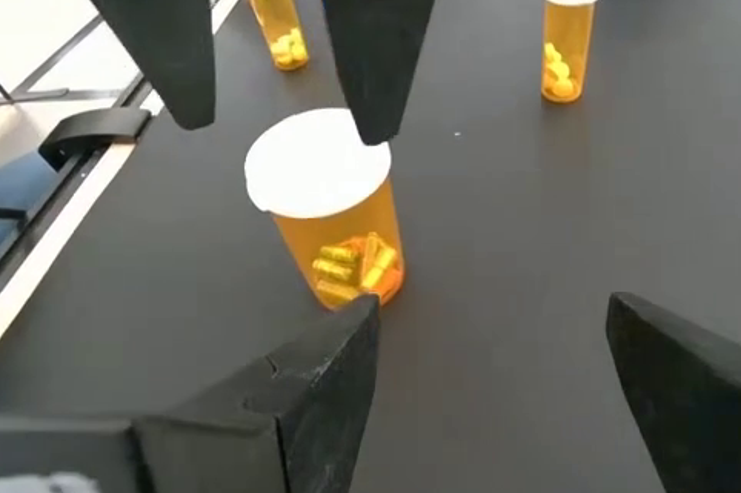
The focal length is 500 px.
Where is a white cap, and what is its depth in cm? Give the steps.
Pixel: (314, 171)
Endpoints: (247, 181), (388, 145)
Apparent span = √((388 − 247)² + (181 − 145)²) = 146 px
Actual span ≈ 4.5 cm
Distance = focal length × actual span ÷ apparent span = 500 × 4.5 ÷ 146 = 15.4 cm
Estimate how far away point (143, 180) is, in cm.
25.5
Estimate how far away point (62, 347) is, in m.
0.193
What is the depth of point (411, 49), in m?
0.114
